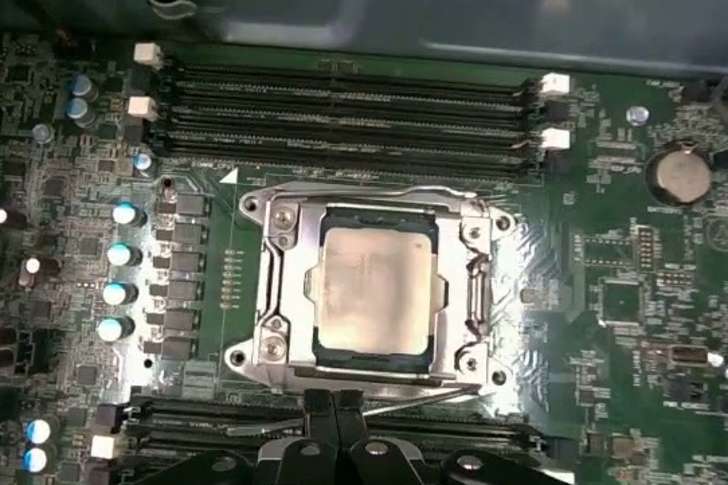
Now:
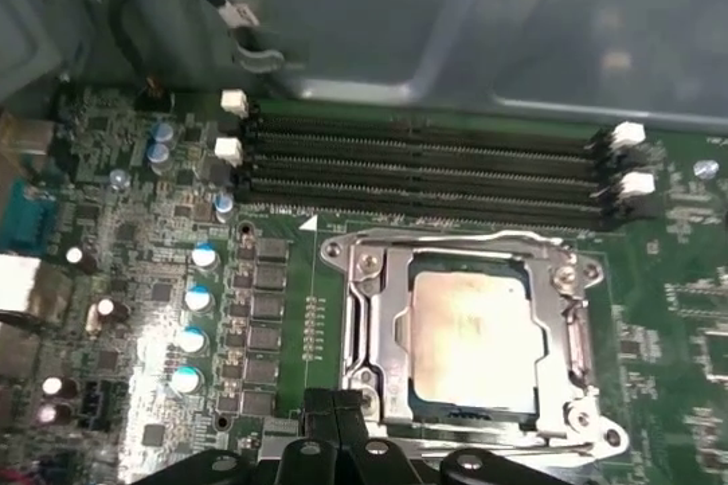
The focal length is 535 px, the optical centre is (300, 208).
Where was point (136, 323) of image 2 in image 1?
[66, 275]
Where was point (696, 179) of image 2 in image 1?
[626, 125]
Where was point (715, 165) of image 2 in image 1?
[646, 113]
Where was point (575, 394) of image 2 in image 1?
[469, 340]
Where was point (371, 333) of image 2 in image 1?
[282, 285]
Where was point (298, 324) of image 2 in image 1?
[217, 275]
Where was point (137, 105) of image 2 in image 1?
[56, 52]
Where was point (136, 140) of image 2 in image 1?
[58, 91]
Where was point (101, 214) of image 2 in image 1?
[28, 169]
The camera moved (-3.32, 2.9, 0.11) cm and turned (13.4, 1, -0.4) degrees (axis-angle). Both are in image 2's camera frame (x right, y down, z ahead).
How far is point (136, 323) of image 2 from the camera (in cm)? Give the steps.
In image 1: (66, 275)
Lens distortion: small
Corrected for the turn = (66, 275) rotated by (-13.4, -1, 0.4) degrees = (39, 408)
Disparity in x = 39 - 136 = -97 px
Pixels from centre = 39 - 300 = -261 px
Depth = (focal length * move right - pixels from centre * move ahead) / disparity = (535 * (-3.32) - (-261) * 0.11) / (-97) = (-1776.2 - (-28.71)) / (-97) = -1747.49 / (-97) = 18.0 cm
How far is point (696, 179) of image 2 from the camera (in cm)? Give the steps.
In image 1: (626, 125)
Lens distortion: small
Corrected for the turn = (626, 125) rotated by (-13.4, -1, 0.4) degrees = (611, 253)
Disparity in x = 611 - 696 = -85 px
Pixels from centre = 611 - 300 = 311 px
Depth = (focal length * move right - pixels from centre * move ahead) / disparity = (535 * (-3.32) - 311 * 0.11) / (-85) = (-1776.2 - 34.21) / (-85) = -1810.41 / (-85) = 21.3 cm
